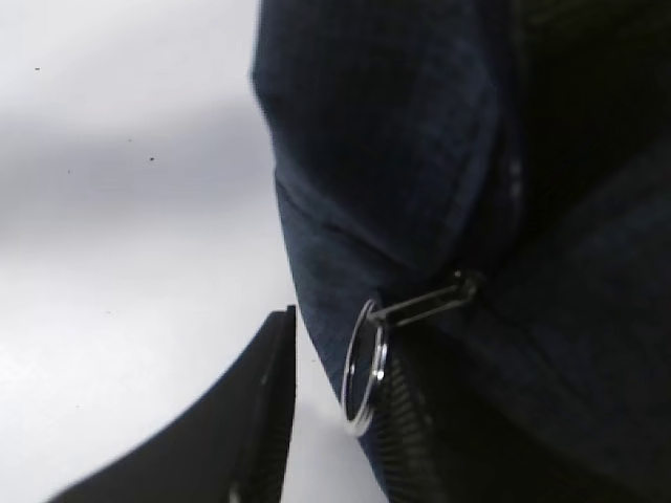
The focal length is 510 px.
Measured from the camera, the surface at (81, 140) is 8 inches away.
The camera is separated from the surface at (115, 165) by 8 inches.
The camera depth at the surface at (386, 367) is 4 inches.
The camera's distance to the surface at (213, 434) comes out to 3 inches.
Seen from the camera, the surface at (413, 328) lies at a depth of 4 inches.
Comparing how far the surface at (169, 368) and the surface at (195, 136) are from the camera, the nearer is the surface at (169, 368).
